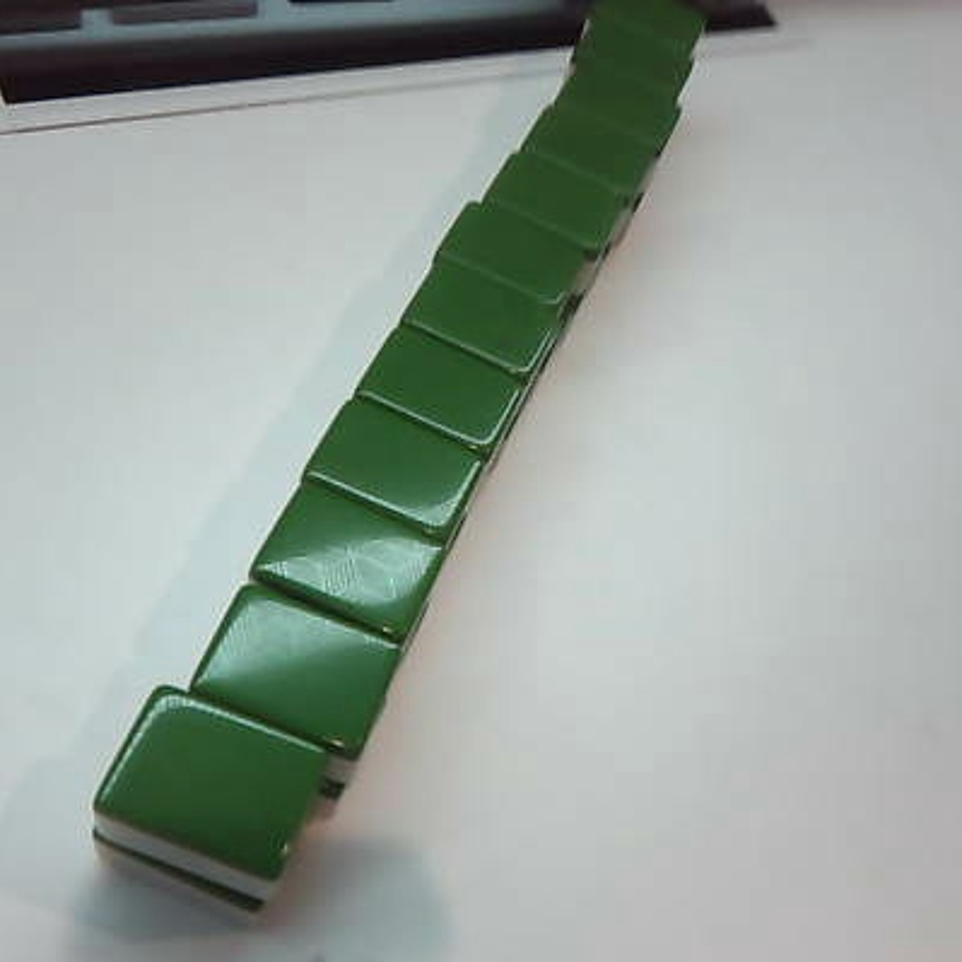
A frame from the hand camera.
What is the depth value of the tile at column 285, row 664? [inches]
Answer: 10 in.
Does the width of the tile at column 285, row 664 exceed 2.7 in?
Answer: No.
